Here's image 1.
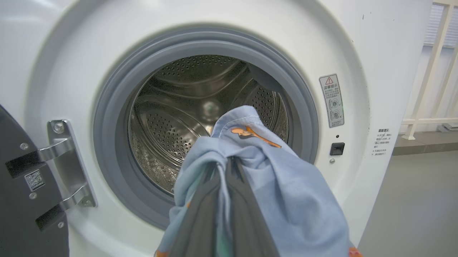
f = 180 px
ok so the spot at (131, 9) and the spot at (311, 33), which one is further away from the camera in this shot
Of the spot at (131, 9) and the spot at (311, 33), the one with the larger depth is the spot at (311, 33).
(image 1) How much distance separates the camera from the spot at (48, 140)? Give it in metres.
The depth of the spot at (48, 140) is 0.214 m.
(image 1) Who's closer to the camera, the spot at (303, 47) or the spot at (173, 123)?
Between the spot at (303, 47) and the spot at (173, 123), the one closer to the camera is the spot at (303, 47).
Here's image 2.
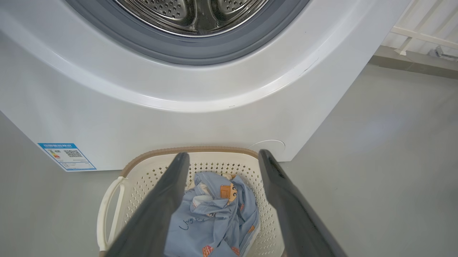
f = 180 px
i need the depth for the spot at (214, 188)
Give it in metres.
Measured from the camera, the spot at (214, 188) is 0.382 m away.
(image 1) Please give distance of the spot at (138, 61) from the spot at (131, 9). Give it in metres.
Straight-line distance, the spot at (138, 61) to the spot at (131, 9): 0.055 m.
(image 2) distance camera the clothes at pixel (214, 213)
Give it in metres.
The distance between the lens and the clothes at pixel (214, 213) is 0.329 m.
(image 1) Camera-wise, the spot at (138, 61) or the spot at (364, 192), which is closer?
Comparing how far the spot at (138, 61) and the spot at (364, 192) are from the camera, the nearer is the spot at (138, 61).
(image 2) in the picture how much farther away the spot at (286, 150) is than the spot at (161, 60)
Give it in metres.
The spot at (286, 150) is more remote from the camera than the spot at (161, 60) by 0.215 m.
